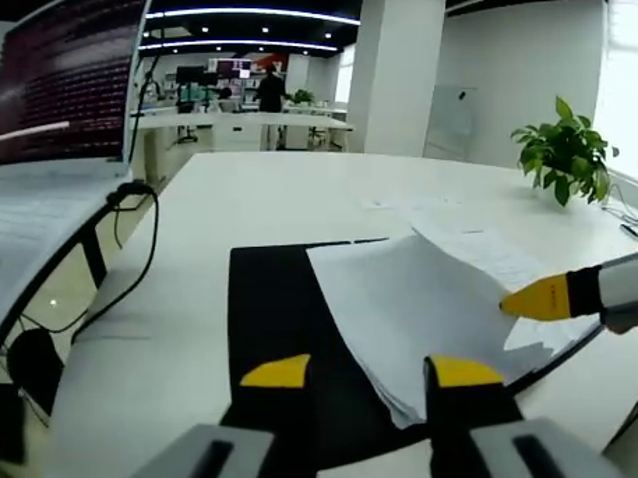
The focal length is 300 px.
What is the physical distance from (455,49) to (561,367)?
4.198m

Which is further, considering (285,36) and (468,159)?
(285,36)

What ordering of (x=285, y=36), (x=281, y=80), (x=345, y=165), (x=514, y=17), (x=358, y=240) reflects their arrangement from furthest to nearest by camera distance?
1. (x=285, y=36)
2. (x=281, y=80)
3. (x=514, y=17)
4. (x=345, y=165)
5. (x=358, y=240)

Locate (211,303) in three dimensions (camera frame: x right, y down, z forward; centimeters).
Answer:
(-12.3, 7.2, 31.3)

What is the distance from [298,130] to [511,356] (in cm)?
505.2

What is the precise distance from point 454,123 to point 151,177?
360.4cm

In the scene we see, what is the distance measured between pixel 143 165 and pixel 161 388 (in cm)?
278.2

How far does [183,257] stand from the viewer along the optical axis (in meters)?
0.391

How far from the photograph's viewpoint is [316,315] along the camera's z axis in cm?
30.7

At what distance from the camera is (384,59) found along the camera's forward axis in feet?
8.053

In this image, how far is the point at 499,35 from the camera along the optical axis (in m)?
2.321

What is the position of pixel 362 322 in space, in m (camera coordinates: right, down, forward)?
(0.043, 0.087, 0.295)

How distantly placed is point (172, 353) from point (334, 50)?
289.93 inches

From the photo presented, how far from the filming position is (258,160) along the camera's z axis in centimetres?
92.7

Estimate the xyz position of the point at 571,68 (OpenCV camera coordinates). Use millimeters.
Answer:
(2226, -1566, 1576)

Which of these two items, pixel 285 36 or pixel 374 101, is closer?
pixel 374 101

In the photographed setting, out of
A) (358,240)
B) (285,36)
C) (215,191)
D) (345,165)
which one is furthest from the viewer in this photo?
(285,36)

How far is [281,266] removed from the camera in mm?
388

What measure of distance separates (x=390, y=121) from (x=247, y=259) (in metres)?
2.814

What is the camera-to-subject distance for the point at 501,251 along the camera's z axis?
435 millimetres

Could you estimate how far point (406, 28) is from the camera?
7.612ft

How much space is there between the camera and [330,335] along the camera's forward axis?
0.921 ft

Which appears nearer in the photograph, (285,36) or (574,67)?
(574,67)
